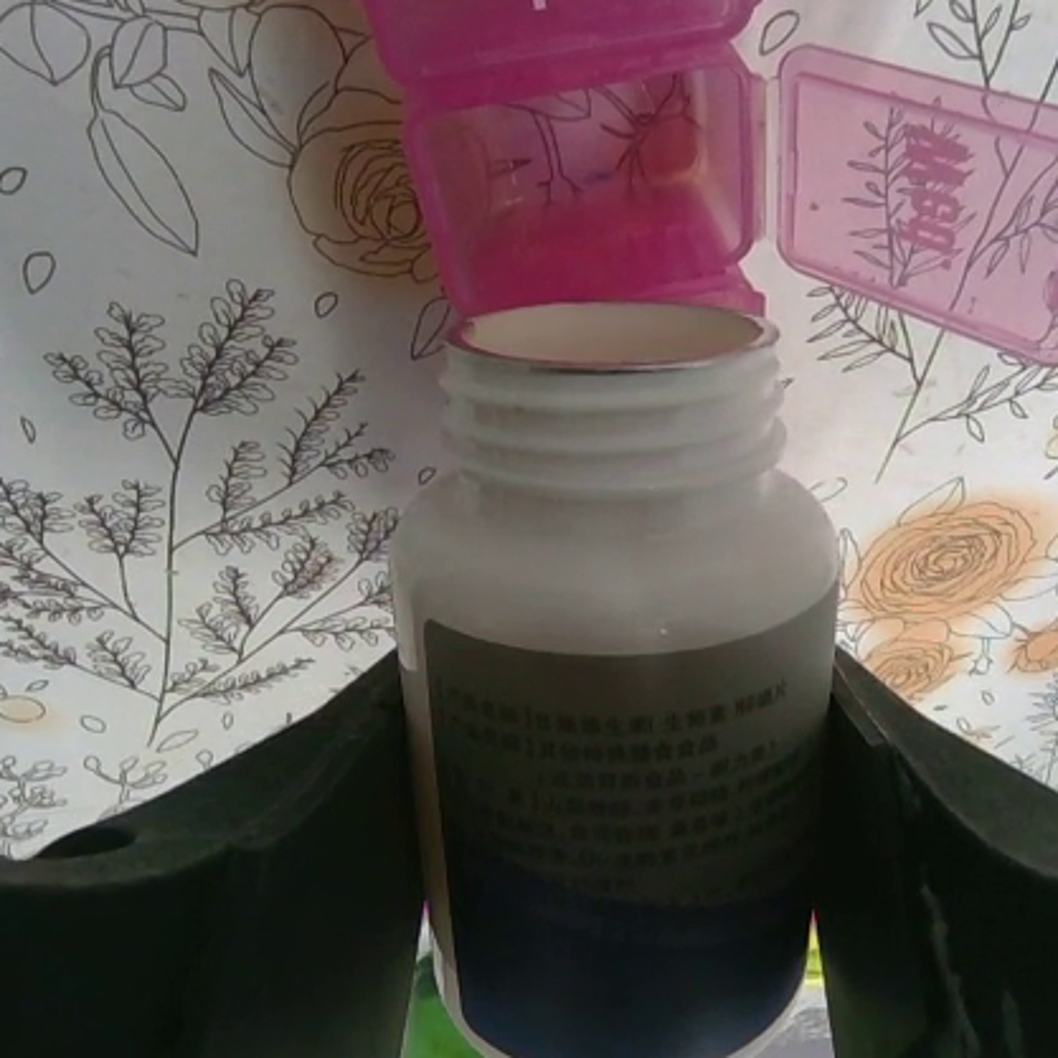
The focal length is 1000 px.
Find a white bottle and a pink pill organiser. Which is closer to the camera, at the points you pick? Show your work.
White bottle: pixel (617, 574), depth ~ 9.2 cm
Pink pill organiser: pixel (589, 148), depth ~ 13.1 cm
Compare the depths: 9.2 < 13.1
Answer: white bottle
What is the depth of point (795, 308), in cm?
15.8
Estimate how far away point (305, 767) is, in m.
0.092
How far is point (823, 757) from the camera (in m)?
0.118
